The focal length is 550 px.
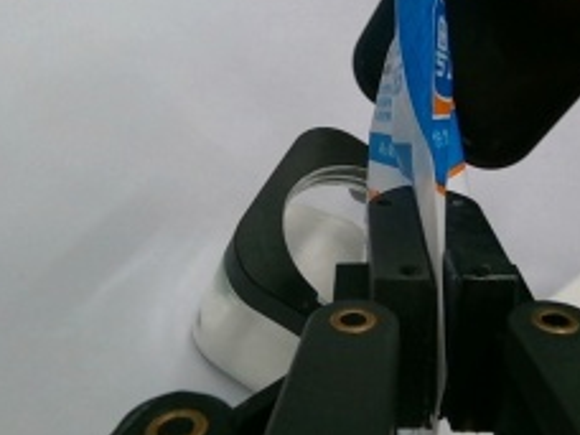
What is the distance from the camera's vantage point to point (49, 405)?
202 millimetres

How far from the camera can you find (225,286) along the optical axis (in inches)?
7.21

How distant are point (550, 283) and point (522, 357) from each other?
27.3 cm

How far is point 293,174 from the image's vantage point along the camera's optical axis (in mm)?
184

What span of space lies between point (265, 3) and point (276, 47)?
0.038 meters

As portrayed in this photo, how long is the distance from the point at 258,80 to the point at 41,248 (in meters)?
0.147

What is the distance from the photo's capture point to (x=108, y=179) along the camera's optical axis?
256 millimetres

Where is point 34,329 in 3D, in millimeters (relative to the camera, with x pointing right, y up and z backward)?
(-92, -41, -214)

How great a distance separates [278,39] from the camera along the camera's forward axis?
33.9 centimetres

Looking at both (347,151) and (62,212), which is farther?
(62,212)

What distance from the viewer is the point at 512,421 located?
0.239 feet

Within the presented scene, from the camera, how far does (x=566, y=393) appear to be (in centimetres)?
5.6

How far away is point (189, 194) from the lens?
0.866 feet

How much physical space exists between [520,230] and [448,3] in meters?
0.189

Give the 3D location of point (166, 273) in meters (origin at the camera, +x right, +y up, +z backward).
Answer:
(-0.051, -0.024, -0.240)

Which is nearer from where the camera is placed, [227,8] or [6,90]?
[6,90]

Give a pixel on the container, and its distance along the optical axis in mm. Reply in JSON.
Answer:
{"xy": [316, 220], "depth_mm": 185}

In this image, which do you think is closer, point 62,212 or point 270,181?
point 270,181
